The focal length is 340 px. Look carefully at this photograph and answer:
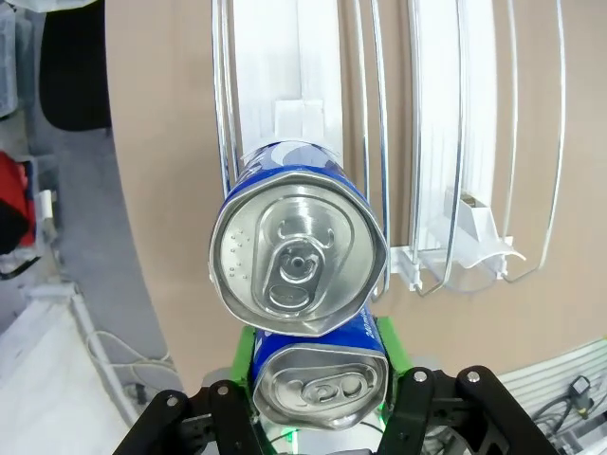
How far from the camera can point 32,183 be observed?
90.9 cm

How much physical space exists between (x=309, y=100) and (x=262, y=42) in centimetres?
4.9

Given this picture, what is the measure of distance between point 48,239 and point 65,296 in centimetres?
30.2

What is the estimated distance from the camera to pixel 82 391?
3.942ft

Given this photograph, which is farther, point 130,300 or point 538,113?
point 130,300

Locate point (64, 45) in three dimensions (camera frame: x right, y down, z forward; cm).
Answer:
(-56.0, -45.8, 54.0)

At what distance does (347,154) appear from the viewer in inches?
8.77

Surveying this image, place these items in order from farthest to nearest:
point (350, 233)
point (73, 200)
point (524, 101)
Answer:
point (73, 200), point (524, 101), point (350, 233)

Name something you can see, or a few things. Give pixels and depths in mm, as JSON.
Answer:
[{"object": "dispenser", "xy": [446, 141], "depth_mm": 219}]

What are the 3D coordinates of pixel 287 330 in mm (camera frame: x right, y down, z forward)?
(-7, 26, 103)

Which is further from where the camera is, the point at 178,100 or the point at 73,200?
the point at 73,200

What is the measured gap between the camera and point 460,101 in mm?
206

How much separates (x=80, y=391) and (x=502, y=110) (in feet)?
5.571

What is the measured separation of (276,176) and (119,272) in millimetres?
1360

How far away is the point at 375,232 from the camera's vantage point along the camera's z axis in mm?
95

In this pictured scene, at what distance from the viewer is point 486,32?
18.8 cm

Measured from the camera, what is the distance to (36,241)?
3.222 feet

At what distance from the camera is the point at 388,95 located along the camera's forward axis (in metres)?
0.208
